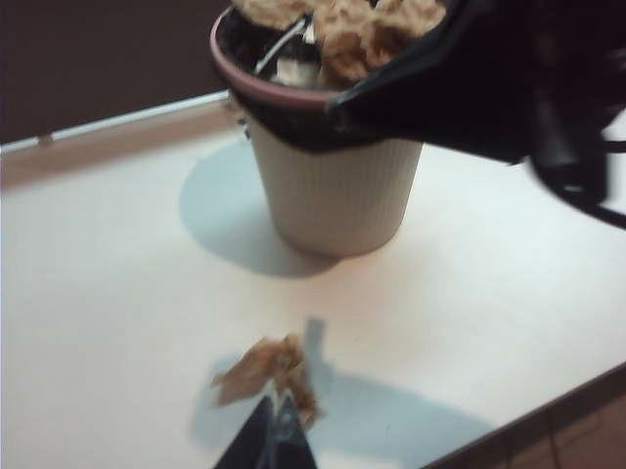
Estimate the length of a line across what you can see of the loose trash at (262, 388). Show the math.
Real size ≈ 10.0 cm
Opposite edges: (216, 400), (309, 377)
Size in the image = √((309 - 216)² + (400 - 377)²) = 96 px
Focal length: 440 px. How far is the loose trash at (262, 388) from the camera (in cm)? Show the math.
Distance from the camera = focal length × real size / size in the image = 440 × 10.0 / 96 = 45.8 cm
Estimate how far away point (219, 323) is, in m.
0.523
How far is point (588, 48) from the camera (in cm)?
15.4
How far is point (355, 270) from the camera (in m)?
0.569
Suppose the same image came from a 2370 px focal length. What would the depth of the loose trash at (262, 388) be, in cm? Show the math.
Distance from the camera = focal length × real size / size in the image = 2370 × 10.0 / 96 = 246.9 cm
